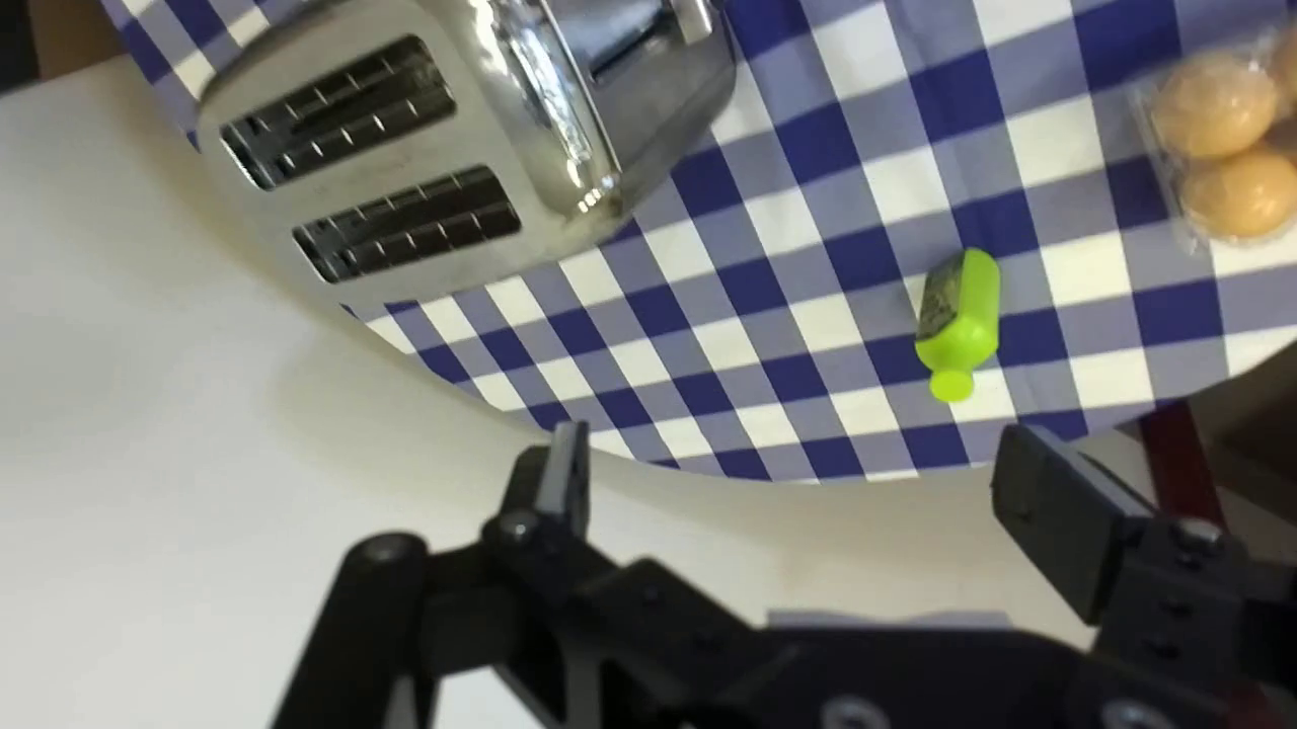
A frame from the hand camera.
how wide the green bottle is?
~44 mm
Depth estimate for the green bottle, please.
~410 mm
